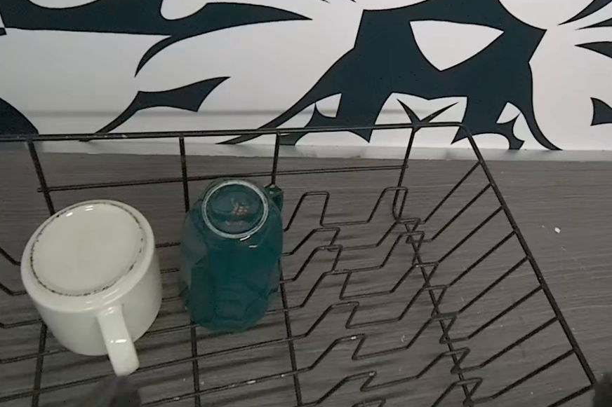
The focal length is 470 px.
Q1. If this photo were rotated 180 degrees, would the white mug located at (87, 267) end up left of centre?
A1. no

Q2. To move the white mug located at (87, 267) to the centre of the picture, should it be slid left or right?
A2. right

